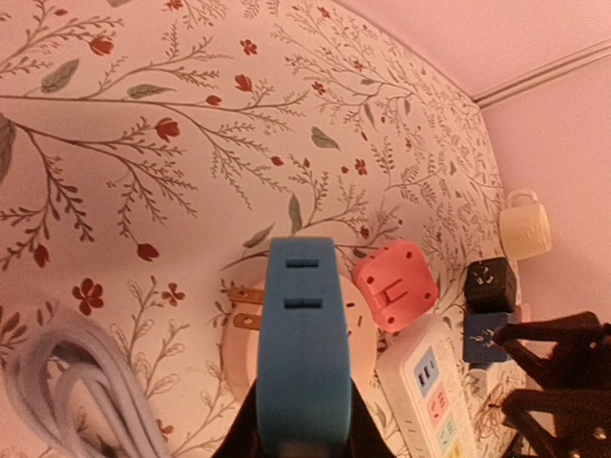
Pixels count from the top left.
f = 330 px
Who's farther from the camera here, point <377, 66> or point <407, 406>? Point <377, 66>.
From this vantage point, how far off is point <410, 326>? 26.5 centimeters.
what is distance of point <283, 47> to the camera 25.8 centimeters.
